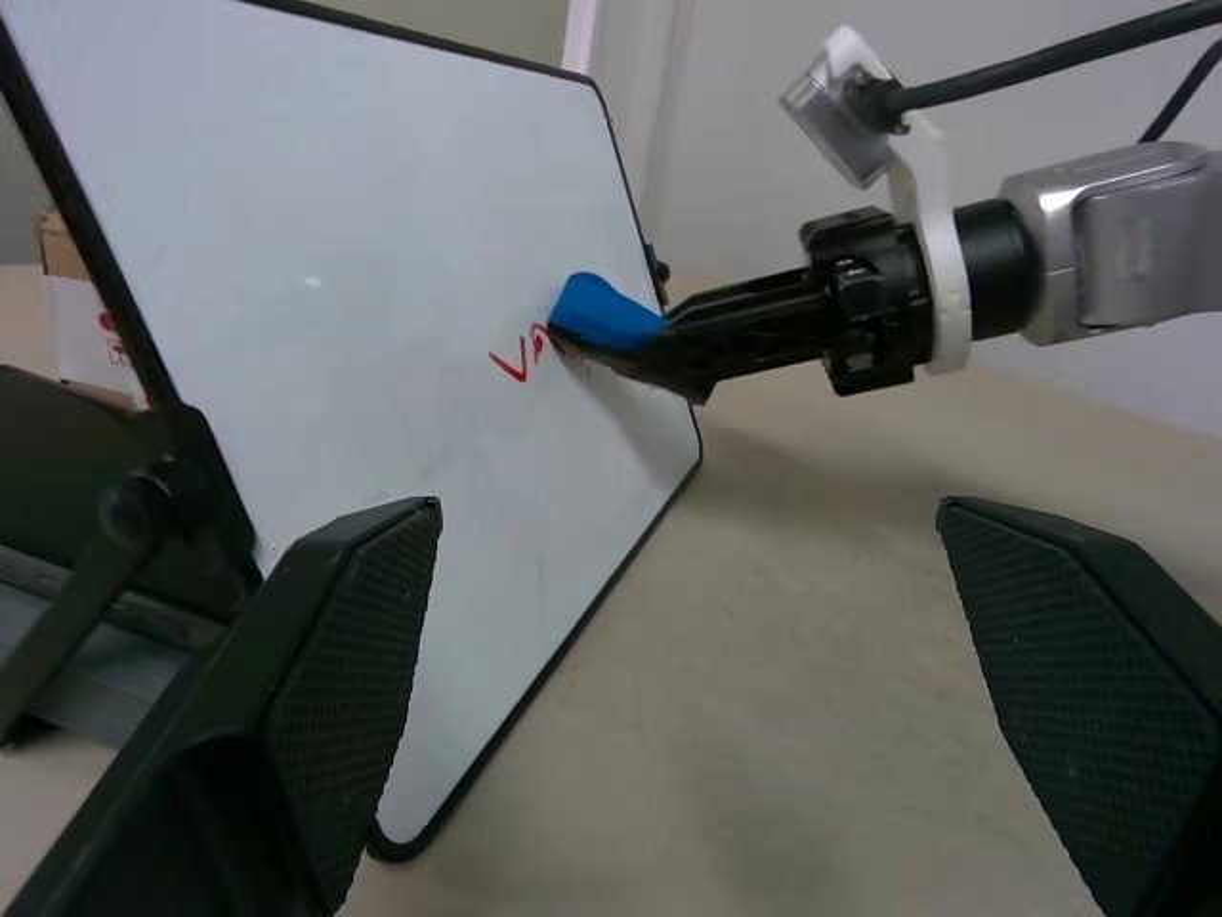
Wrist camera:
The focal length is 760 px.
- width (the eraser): 0.9 in
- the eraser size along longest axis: 1.5 in
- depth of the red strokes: 10.2 in
